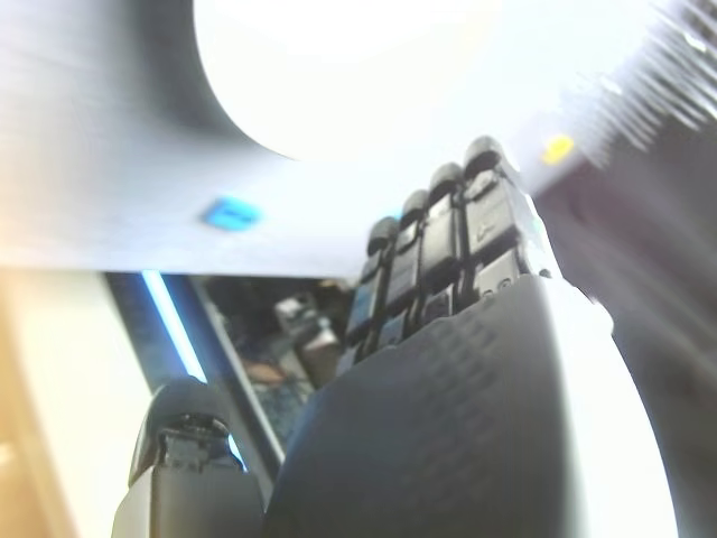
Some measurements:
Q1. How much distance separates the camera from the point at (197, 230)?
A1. About 12.2 inches

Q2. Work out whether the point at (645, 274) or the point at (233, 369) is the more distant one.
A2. The point at (645, 274)

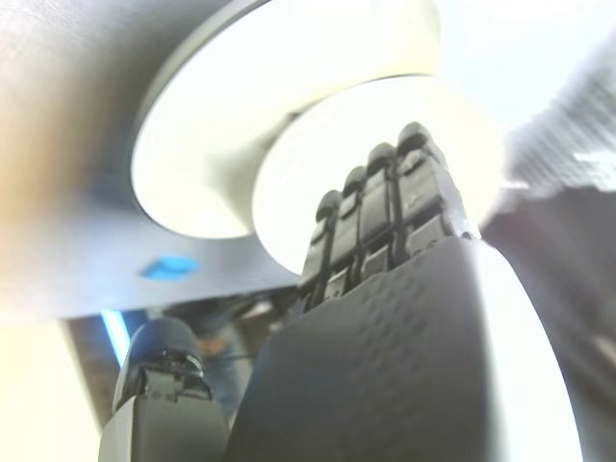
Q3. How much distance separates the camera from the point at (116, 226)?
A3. About 8.1 inches

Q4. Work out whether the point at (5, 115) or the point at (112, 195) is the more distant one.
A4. The point at (112, 195)

